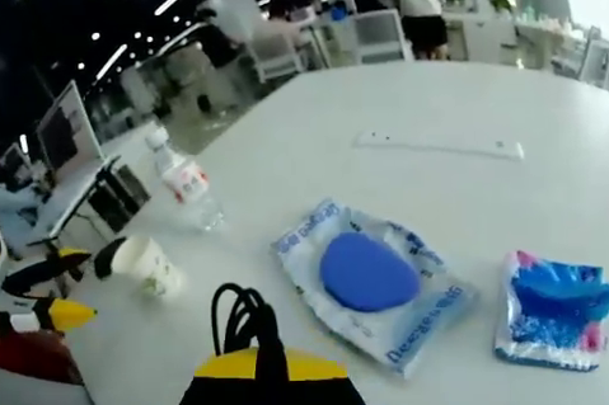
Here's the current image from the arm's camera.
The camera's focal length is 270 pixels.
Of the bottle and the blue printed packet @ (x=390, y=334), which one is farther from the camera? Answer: The bottle
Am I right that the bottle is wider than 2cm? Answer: Yes
